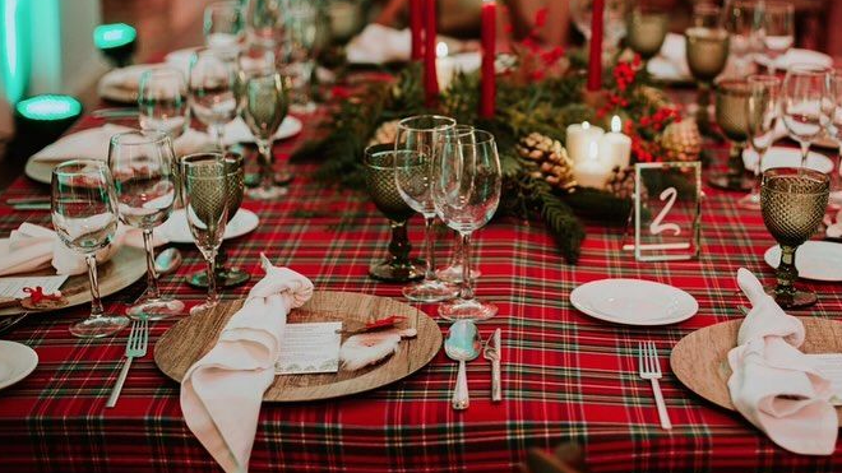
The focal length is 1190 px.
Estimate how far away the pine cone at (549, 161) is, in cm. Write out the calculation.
Endpoints: (522, 138), (576, 186)
True size: about 11.3 cm
Size in the image = sqrt((576 - 522)^2 + (186 - 138)^2) = 72 px
Depth = focal length * true size / size in the image = 1190 * 11.3 / 72 = 186.8 cm
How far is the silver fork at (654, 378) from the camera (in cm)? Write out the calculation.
Endpoints: (647, 341), (663, 430)
True size: about 10.4 cm
Size in the image = sqrt((663 - 647)^2 + (430 - 341)^2) = 90 px
Depth = focal length * true size / size in the image = 1190 * 10.4 / 90 = 137.5 cm
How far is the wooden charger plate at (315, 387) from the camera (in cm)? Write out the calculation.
Endpoints: (155, 362), (441, 333)
True size: about 33.8 cm
Size in the image = sqrt((441 - 155)^2 + (362 - 333)^2) = 287 px
Depth = focal length * true size / size in the image = 1190 * 33.8 / 287 = 140.1 cm
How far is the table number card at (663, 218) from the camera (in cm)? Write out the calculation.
Endpoints: (667, 162), (667, 261)
True size: about 14.7 cm
Size in the image = 261 - 162 = 99 px
Depth = focal length * true size / size in the image = 1190 * 14.7 / 99 = 176.7 cm
